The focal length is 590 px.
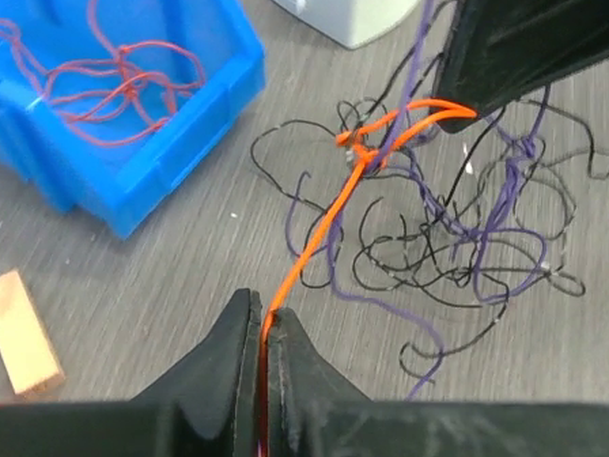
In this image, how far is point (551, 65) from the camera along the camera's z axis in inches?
8.05

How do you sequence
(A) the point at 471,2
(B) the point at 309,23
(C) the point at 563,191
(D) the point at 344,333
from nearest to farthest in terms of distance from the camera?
(A) the point at 471,2
(D) the point at 344,333
(C) the point at 563,191
(B) the point at 309,23

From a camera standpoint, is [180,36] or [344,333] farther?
[180,36]

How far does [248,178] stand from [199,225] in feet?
0.159

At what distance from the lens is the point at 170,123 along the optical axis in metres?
0.353

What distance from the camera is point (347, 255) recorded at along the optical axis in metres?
0.368

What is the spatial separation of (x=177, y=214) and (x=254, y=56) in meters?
0.114

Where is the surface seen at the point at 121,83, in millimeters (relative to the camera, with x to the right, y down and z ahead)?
(-138, -109, 440)

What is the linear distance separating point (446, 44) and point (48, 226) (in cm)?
27.7

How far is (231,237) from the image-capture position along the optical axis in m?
0.373

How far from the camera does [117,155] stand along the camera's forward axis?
401 mm

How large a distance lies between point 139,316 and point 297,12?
0.285 meters

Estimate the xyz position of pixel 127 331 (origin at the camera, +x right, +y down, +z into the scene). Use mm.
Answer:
(-103, 60, 335)

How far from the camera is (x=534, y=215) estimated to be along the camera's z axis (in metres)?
0.389

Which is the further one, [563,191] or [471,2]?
[563,191]

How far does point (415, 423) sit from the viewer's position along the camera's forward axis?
1.37 inches

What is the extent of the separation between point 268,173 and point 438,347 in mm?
160

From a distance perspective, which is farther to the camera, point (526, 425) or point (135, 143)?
point (135, 143)

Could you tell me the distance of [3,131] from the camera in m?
0.316

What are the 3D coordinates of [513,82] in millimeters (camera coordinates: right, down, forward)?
(72, -51, 209)

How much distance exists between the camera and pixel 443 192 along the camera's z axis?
1.302 ft

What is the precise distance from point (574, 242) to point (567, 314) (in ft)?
0.173

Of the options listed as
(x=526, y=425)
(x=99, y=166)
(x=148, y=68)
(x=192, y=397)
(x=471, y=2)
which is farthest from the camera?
(x=148, y=68)
